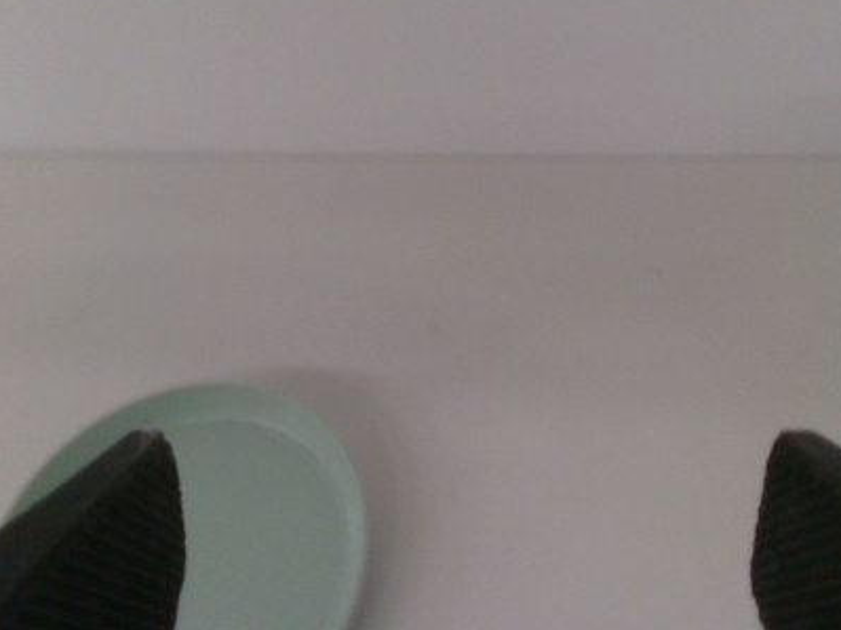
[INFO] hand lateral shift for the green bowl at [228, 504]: Left 0.106m
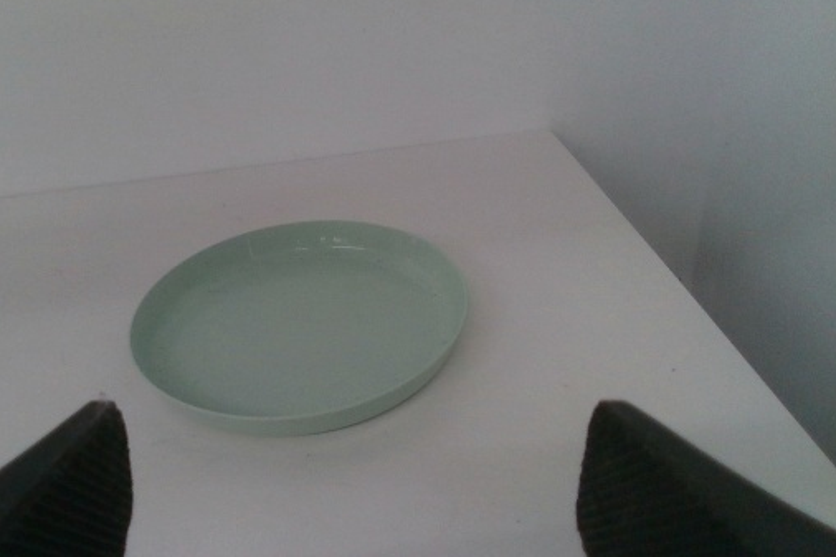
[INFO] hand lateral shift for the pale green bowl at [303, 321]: Left 0.015m
